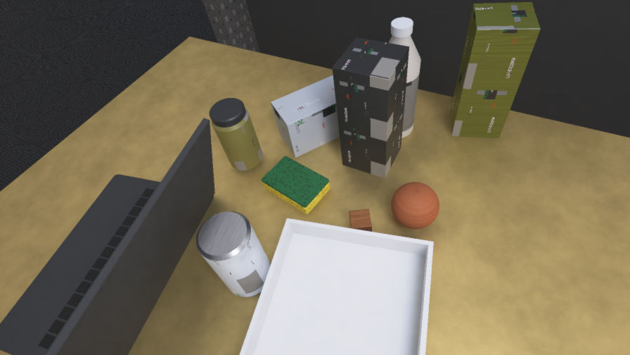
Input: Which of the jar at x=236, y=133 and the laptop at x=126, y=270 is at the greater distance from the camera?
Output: The jar
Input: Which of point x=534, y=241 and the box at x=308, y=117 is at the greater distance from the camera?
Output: The box at x=308, y=117
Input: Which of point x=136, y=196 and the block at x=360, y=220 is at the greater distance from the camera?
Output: Point x=136, y=196
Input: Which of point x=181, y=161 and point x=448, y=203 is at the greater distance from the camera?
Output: Point x=448, y=203
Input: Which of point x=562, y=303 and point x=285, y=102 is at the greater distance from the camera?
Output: Point x=285, y=102
